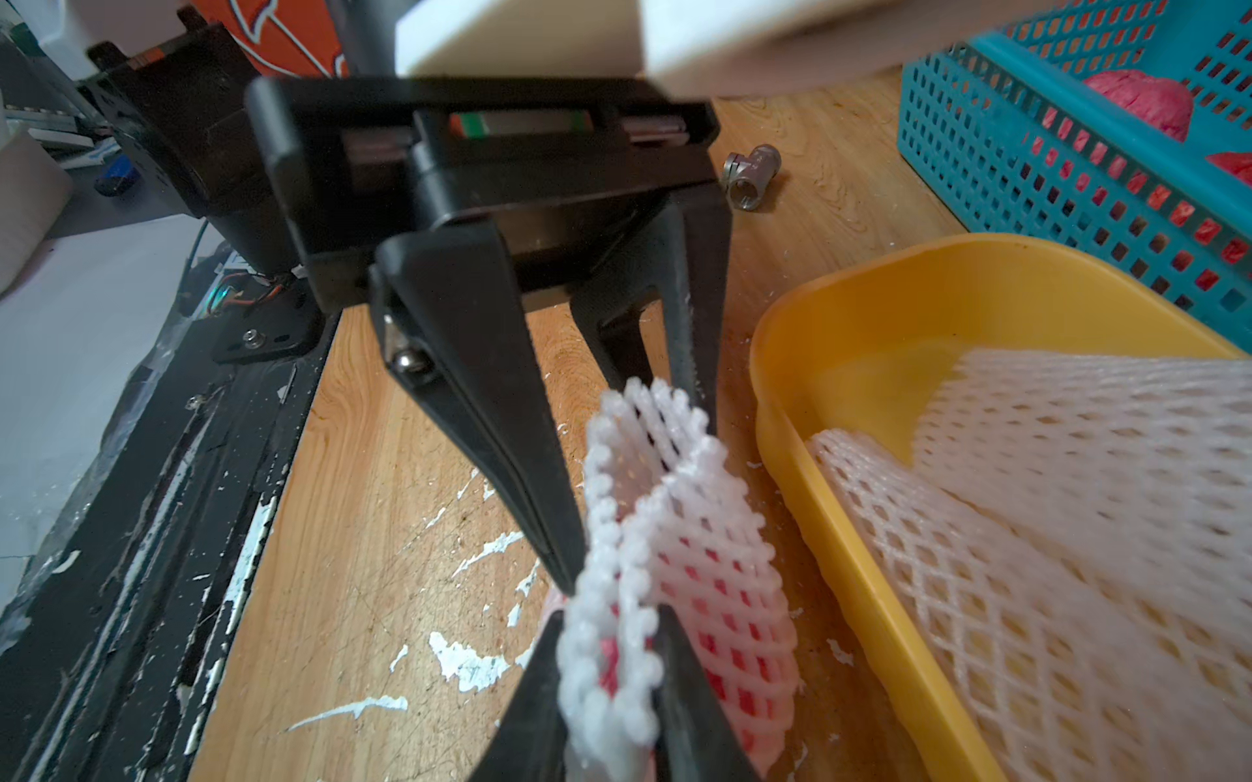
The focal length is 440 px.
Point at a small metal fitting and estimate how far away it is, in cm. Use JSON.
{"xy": [750, 172], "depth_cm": 32.8}
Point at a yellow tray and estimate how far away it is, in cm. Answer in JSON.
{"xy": [858, 343], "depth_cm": 23.5}
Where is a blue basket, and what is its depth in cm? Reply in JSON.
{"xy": [1041, 164], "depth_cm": 22.3}
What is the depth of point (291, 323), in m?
0.317
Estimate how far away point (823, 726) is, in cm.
16.4
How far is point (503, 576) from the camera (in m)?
0.210
